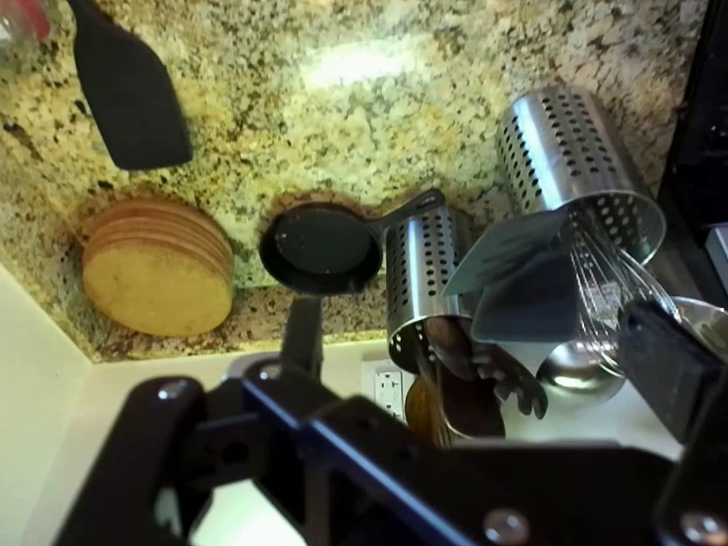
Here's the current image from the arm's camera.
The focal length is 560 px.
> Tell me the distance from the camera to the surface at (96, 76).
23 inches
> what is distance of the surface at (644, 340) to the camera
6 inches
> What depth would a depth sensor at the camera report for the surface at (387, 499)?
3 inches
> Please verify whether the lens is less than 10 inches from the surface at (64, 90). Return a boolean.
False
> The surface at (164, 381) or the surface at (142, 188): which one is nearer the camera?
The surface at (164, 381)
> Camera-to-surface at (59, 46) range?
22 inches
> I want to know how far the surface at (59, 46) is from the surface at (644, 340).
24 inches
